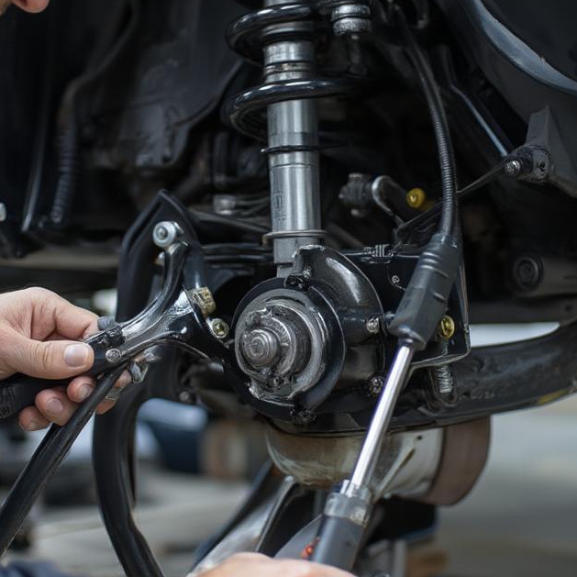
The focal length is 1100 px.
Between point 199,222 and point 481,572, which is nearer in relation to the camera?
point 199,222

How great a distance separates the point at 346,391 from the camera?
1.40m

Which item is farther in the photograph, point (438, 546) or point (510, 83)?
point (438, 546)

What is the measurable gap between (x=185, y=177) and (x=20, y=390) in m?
0.59

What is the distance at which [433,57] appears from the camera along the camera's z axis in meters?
1.55

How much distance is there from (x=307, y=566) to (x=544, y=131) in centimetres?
65

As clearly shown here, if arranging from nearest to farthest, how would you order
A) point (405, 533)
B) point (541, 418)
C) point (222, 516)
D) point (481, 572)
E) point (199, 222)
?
point (199, 222) → point (405, 533) → point (481, 572) → point (222, 516) → point (541, 418)

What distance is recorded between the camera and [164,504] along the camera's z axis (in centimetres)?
399

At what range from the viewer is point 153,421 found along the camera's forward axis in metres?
4.90

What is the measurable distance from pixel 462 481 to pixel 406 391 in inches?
16.1

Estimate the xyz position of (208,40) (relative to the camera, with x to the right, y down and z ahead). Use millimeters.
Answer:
(-129, -403, 1764)

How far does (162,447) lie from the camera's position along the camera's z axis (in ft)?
15.8

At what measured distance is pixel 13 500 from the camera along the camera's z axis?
1.43 metres

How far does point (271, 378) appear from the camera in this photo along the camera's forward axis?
136 cm

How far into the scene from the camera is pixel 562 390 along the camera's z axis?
5.67ft

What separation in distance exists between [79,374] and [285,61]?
486 millimetres

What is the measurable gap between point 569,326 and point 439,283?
593 mm

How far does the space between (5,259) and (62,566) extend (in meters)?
1.11

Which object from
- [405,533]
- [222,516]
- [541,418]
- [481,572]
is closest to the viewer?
[405,533]

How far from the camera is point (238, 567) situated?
0.97m

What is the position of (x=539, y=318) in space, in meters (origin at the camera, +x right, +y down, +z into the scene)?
(0.42, 0.05, 1.85)

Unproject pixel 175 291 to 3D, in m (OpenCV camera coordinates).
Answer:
(-0.15, 0.00, 1.50)

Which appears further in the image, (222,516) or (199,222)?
(222,516)
